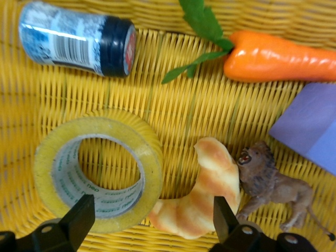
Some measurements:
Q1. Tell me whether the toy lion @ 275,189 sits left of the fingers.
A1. No

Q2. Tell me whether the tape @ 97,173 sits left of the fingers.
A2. Yes

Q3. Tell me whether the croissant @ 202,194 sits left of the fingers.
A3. No

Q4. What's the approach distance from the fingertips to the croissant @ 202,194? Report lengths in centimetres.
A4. 3.6 centimetres

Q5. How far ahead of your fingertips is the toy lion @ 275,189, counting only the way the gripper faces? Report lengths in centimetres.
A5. 3.0 centimetres

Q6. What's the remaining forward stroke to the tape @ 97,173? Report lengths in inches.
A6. 2.7 inches

